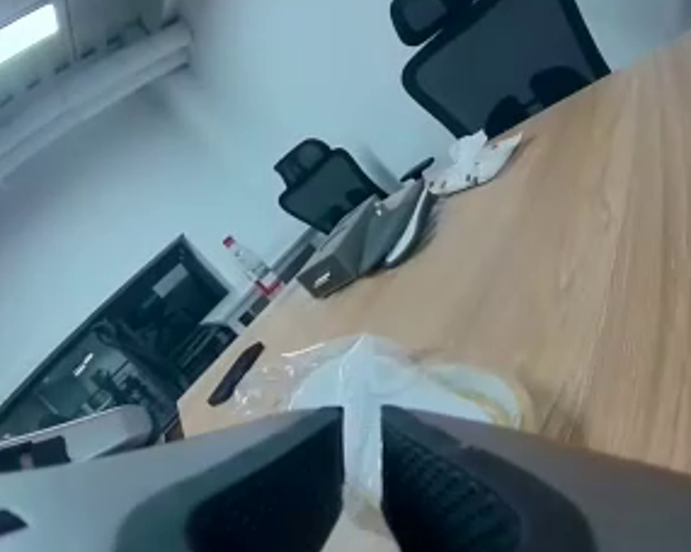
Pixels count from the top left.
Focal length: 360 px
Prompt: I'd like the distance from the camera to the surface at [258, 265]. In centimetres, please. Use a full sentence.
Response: From the lens, the surface at [258, 265] is about 100.4 centimetres away.

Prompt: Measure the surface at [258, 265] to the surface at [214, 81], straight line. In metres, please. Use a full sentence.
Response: Going straight from the surface at [258, 265] to the surface at [214, 81] covers 2.158 metres.

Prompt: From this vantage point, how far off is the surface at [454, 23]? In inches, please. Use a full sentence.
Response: In this image, the depth of the surface at [454, 23] is roughly 33.5 inches.

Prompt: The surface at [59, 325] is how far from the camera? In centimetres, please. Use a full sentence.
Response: The distance from the camera to the surface at [59, 325] is 233.1 centimetres.

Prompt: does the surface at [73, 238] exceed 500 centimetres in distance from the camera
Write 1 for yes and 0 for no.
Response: 0

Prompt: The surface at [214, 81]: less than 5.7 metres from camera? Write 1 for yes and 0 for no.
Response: 1

